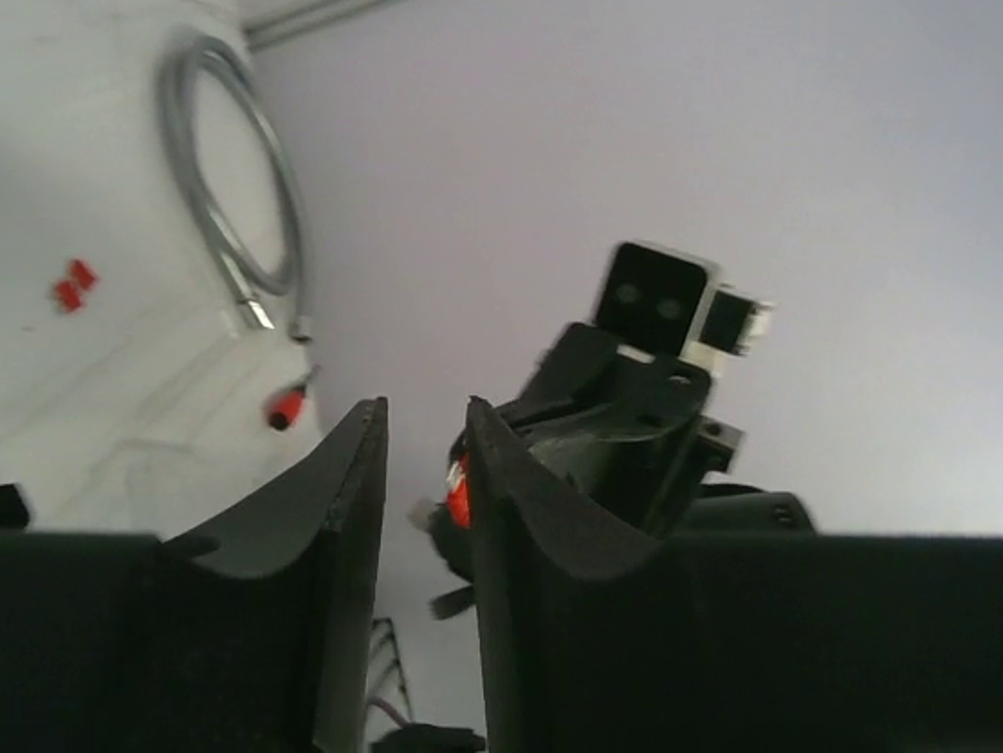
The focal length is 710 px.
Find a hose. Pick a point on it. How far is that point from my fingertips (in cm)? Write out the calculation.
Where the fingertips would meet: at (395, 407), depth ≈ 15.0 cm
Hose: at (242, 275), depth ≈ 63.5 cm
Ahead = object depth - fingertip depth = 63.5 - 15.0 = 48.5 cm
Right of the fingertips ≈ -15.8 cm
Down from the fingertips ≈ -6.1 cm
Distance = √(ahead² + right² + down²) = √(48.5² + (-15.8)² + (-6.1)²) = 51.4 cm
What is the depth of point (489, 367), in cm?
79.7
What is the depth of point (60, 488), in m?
0.38
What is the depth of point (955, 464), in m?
0.70
